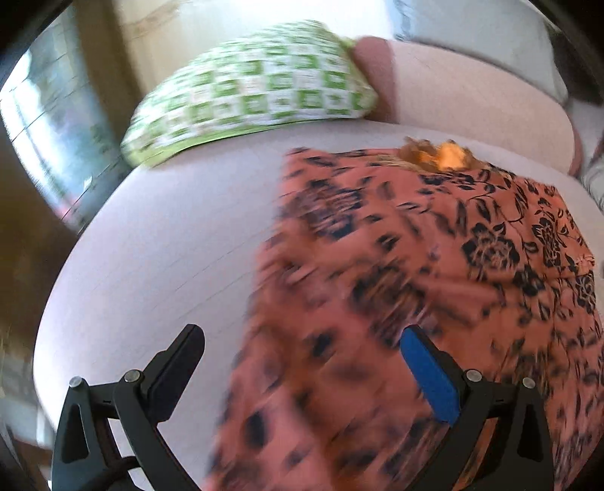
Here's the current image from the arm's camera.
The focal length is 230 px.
Prompt: Does the surface at 310,79 lie farther from the camera than the surface at 184,150? Yes or no?
Response: No

Prompt: What's the distance between the surface at 184,150 and the surface at 381,125?
Response: 18.8 inches

Prompt: Between the surface at 204,423 and the surface at 162,322, how far is it?
Response: 4.8 inches

Prompt: What margin of depth does the surface at 162,322 have over the surface at 204,423?
Response: 2.3 inches

Prompt: Can you tell me which is farther away, the surface at 381,125 or the surface at 480,388?
Response: The surface at 381,125

